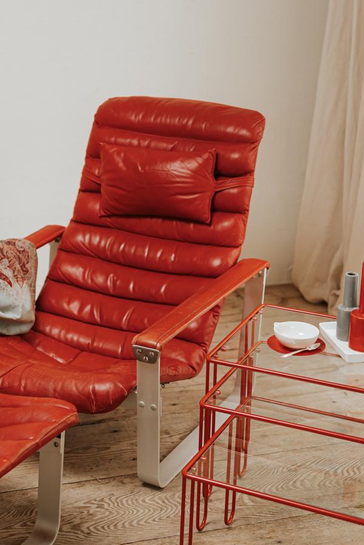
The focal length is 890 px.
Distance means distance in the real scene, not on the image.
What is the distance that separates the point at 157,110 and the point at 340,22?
1071 millimetres

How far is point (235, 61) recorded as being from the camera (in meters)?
3.71

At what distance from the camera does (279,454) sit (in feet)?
6.87

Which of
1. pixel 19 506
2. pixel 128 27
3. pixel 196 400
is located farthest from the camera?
pixel 128 27

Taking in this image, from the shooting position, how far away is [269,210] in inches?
156

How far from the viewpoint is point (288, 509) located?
245cm

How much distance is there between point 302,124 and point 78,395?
200 centimetres

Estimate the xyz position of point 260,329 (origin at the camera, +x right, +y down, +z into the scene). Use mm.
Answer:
(216, 157, 2489)

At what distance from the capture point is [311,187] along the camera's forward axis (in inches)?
149

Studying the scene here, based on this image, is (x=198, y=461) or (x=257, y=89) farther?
(x=257, y=89)

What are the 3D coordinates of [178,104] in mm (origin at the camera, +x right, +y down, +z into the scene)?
(-13, -559, 2918)

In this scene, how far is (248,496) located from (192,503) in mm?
490

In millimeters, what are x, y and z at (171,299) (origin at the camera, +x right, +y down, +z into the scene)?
(-34, 84, 2791)

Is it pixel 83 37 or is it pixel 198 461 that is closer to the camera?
pixel 198 461

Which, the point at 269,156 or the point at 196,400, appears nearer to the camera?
the point at 196,400

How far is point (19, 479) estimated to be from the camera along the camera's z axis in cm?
255

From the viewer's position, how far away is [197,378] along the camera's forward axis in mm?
3175

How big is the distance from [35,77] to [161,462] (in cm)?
169

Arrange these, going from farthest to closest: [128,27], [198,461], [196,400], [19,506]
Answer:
[128,27]
[196,400]
[19,506]
[198,461]

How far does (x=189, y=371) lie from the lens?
2.51 m

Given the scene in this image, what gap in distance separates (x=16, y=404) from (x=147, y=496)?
50cm

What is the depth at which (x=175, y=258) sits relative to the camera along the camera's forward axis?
2838 millimetres

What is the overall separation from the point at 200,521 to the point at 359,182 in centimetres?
166
